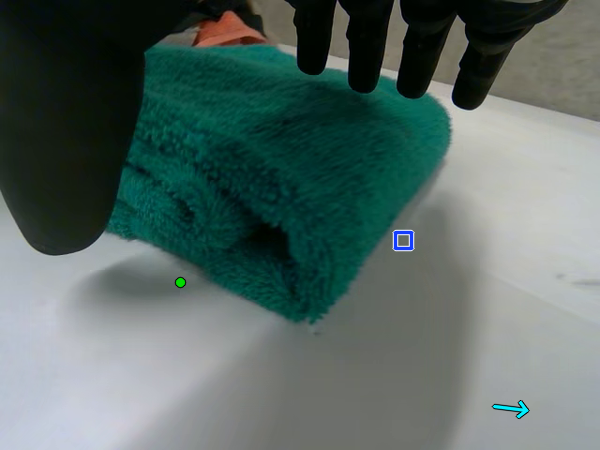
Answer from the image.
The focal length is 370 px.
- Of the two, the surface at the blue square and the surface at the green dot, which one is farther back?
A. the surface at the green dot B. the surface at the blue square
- B
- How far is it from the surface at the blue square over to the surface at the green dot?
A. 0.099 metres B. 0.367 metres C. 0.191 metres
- A
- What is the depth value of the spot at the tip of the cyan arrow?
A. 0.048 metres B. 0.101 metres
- B
